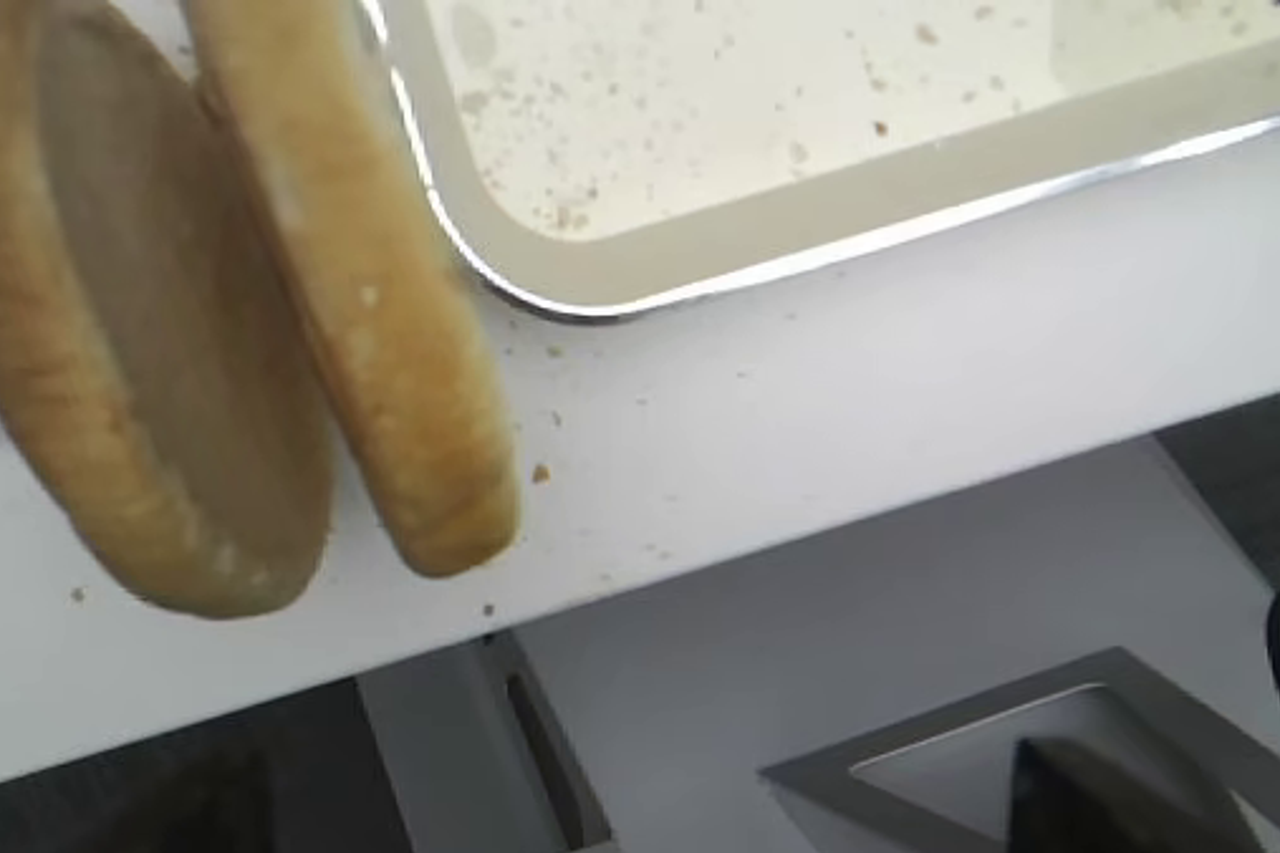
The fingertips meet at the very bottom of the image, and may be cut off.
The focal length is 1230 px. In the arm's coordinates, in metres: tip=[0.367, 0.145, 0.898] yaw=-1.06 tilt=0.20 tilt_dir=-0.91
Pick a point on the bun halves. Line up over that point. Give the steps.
Bun halves: pixel (215, 281)
Where the gripper would land: (501, 471)
Error right in the picture ≈ -0.043 m
Error up in the picture ≈ 0.045 m
Picture right, in the arm's axes = (cos(yaw), sin(yaw)) = (cos(-1.06), sin(-1.06)) = (0.489, -0.872)
Picture up, in the arm's axes = (-sin(yaw), cos(yaw)) = (0.872, 0.489)
Move = error right × picture right + error up × picture up = -0.043 × (0.489, -0.872) + 0.045 × (0.872, 0.489) = (0.018, 0.060) m
New position = tip + move = (0.367, 0.145) + (0.018, 0.060) = (0.385, 0.205) m
Length of the move = √(0.018² + 0.060²) = 0.063 m
Lined up before the move (within 0.02 m)? 0.063 ≥ 0.02, so no
